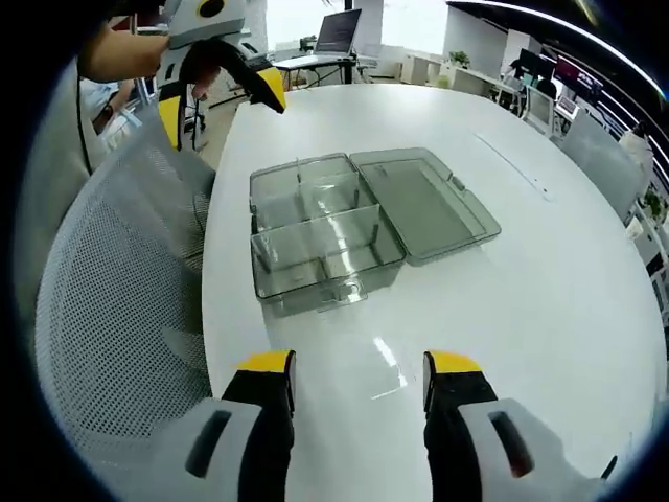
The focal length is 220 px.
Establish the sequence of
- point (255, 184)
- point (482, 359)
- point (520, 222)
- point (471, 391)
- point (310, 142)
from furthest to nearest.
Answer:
point (310, 142) > point (520, 222) > point (255, 184) > point (482, 359) > point (471, 391)

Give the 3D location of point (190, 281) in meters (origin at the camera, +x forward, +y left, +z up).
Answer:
(0.217, 0.196, -0.034)

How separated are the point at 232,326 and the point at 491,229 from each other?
27.6 cm

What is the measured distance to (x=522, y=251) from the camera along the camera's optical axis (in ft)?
0.746

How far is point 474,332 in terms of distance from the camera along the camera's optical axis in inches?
6.84

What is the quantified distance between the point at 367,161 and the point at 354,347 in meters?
0.215

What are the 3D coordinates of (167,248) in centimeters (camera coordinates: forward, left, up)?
(20.3, 22.6, 0.7)

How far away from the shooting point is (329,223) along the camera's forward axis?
18.3 centimetres

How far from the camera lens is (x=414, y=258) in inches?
6.77

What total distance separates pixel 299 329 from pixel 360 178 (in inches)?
6.38

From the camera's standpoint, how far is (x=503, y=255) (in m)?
0.224

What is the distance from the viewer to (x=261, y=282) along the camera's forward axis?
15.8 centimetres

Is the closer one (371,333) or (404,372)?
(404,372)

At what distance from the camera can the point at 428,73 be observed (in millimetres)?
3253

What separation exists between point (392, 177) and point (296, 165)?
0.117 m

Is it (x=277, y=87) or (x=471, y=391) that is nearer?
(x=471, y=391)

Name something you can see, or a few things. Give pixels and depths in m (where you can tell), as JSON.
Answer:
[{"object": "tabletop", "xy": [544, 303]}, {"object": "lidded box", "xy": [324, 246], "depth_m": 0.208}]

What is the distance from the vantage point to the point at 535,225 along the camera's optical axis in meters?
0.257
